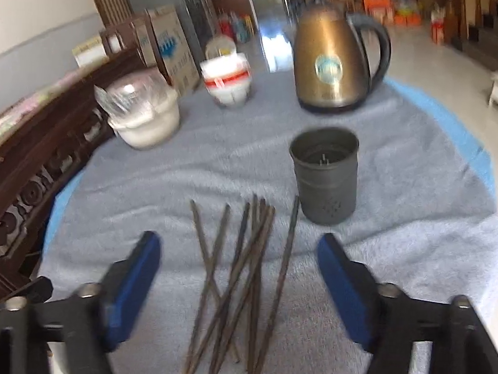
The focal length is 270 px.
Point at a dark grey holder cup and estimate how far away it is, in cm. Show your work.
Position in the image: (324, 155)
Endpoints: (324, 127), (324, 224)
Size in the image = 224 - 127 = 97 px
Physical size ≈ 11.4 cm
Distance from the camera = focal length · physical size / size in the image = 270 · 11.4 / 97 = 31.7 cm
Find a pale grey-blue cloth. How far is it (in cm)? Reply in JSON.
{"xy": [426, 228], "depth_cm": 24.7}
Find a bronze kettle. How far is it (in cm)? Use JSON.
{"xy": [332, 69], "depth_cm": 45.7}
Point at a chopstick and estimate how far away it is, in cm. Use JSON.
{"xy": [225, 216], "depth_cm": 37.3}
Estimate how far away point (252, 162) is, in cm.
45.4
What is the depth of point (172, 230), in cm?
37.9
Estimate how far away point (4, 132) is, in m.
0.479
